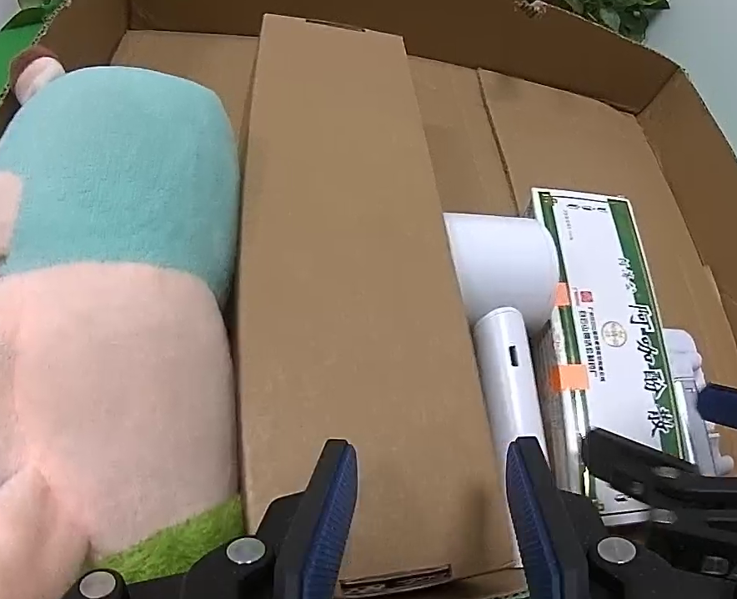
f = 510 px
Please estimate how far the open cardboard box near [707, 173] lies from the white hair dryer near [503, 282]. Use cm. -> 25.8 centimetres
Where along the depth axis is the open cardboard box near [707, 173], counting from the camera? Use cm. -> 32.8 centimetres
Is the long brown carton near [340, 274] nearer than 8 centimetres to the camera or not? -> no
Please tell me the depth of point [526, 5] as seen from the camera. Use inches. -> 12.3 inches
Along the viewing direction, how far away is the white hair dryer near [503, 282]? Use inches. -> 8.1 inches
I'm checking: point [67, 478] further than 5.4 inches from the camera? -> no
